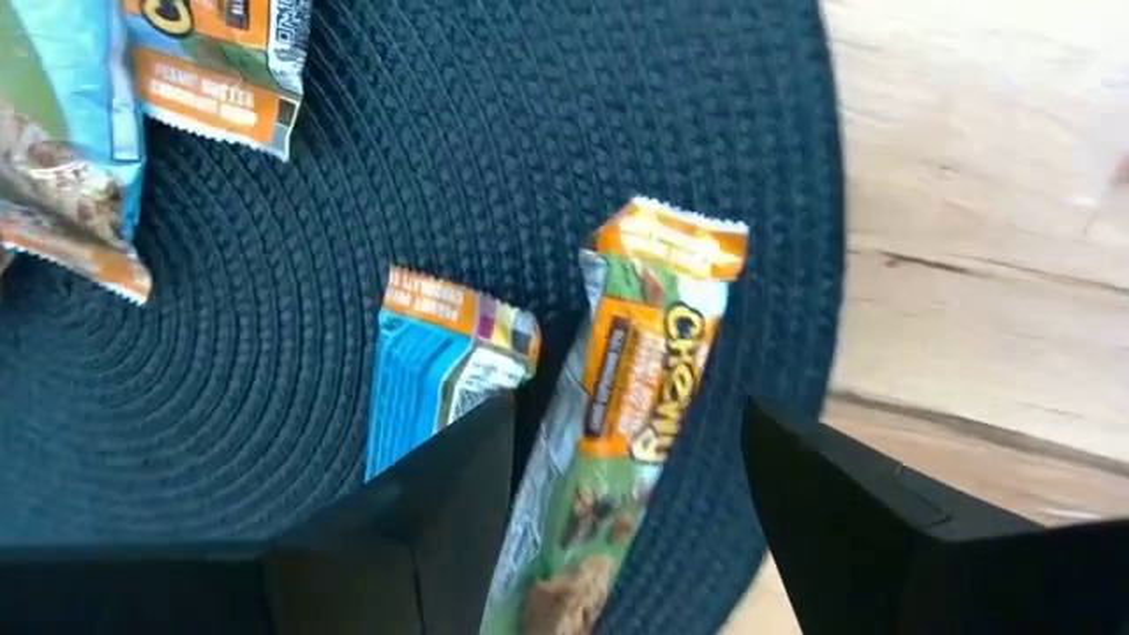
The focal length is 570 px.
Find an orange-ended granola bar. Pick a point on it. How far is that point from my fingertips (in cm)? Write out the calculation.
Where the fingertips would meet: at (630, 415), depth ≈ 10.9 cm
Orange-ended granola bar: at (628, 397), depth ≈ 10.8 cm
Ahead = object depth - fingertip depth = 10.8 - 10.9 = -0.1 cm
Right of the fingertips ≈ 0.0 cm
Down from the fingertips ≈ -0.3 cm
Straight-line distance = √(ahead² + right² + down²) = √((-0.1)² + 0.0² + (-0.3)²) = 0.3 cm
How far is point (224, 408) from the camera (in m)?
0.151
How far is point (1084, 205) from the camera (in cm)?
11.5
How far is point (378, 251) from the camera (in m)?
0.134
